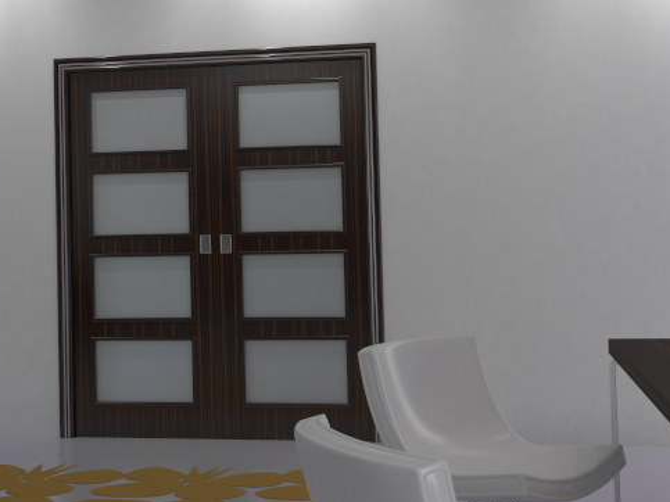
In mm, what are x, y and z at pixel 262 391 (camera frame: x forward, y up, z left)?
(6552, -739, 384)

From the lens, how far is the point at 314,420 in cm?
237

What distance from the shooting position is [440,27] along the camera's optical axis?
20.8 feet

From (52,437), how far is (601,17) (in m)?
3.63

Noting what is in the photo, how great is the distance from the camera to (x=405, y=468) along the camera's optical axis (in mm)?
1991

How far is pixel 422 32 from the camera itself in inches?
250

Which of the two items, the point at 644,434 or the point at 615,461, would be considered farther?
the point at 644,434

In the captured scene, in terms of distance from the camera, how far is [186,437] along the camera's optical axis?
6.59 metres

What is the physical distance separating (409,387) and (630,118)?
303 cm

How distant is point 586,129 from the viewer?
247 inches

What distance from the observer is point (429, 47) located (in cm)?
635

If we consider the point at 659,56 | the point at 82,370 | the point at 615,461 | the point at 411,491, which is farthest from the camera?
the point at 82,370

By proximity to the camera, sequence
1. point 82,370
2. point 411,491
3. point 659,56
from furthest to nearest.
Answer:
point 82,370, point 659,56, point 411,491

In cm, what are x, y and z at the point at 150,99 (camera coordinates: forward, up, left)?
(657, 82, 100)

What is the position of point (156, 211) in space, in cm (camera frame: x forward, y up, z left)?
(658, 21, 96)

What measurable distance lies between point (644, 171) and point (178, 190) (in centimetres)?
239

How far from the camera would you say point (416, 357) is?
12.3 ft

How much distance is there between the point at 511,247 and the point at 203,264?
63.1 inches

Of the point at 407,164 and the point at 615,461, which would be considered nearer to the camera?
the point at 615,461

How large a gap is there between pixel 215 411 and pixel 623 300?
2.16 meters

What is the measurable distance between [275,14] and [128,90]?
902 millimetres

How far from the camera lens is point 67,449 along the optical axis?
20.7ft
